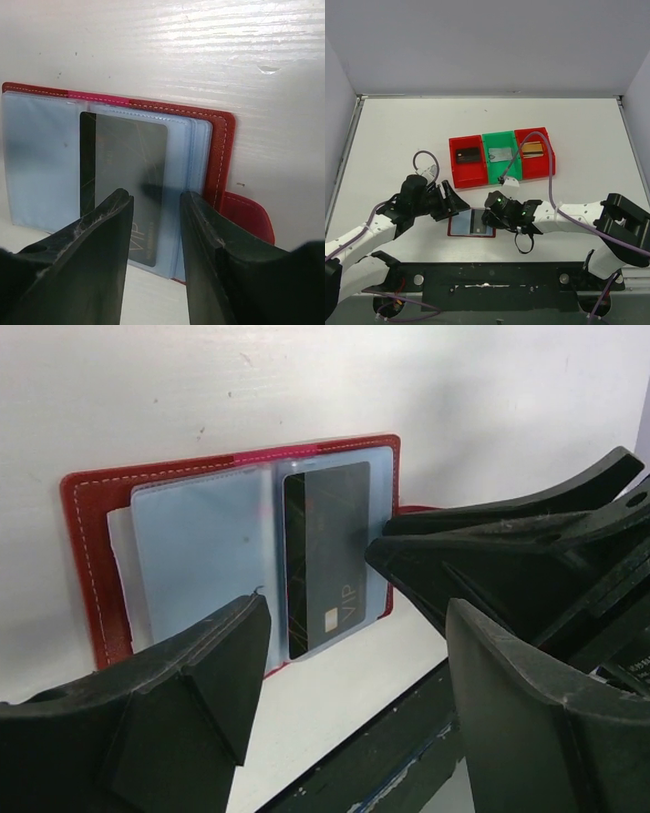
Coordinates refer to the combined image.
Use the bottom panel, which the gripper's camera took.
Robot self-check: advance 2 centimetres in gripper direction; still short of the dark credit card at <329, 553>?

yep

Is the dark credit card at <329, 553> on the gripper's right or left side?

left

